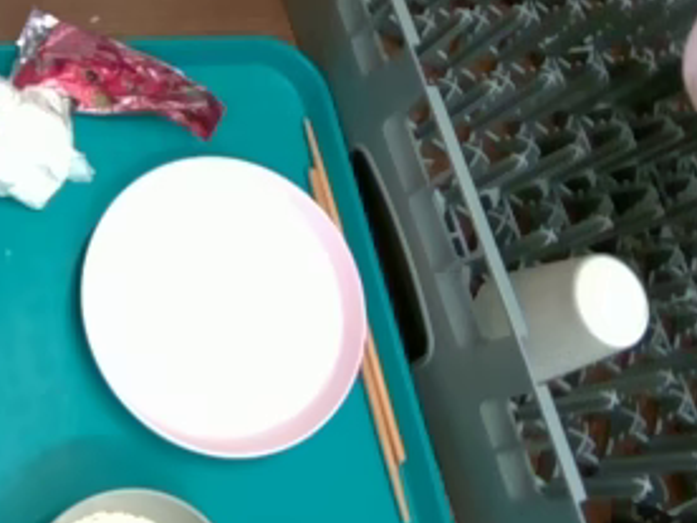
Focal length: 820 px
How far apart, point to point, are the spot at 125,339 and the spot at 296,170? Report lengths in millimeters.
174 mm

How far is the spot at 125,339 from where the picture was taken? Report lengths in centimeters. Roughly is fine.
47 cm

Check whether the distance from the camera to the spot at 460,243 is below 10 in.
No

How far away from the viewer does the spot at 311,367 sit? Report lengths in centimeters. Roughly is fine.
53 cm

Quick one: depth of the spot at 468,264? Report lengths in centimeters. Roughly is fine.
52 cm

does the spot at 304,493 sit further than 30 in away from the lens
No

